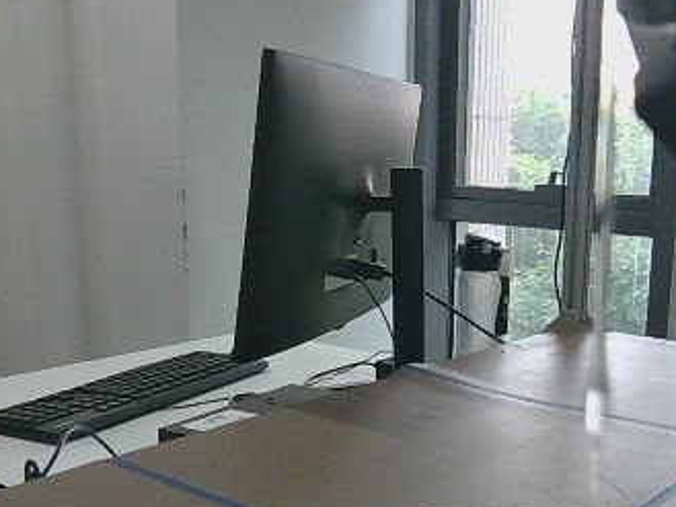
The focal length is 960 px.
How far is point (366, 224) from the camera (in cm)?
124.1
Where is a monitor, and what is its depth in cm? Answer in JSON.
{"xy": [338, 124], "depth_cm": 109.2}
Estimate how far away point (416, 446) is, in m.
0.856
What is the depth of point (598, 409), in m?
0.927
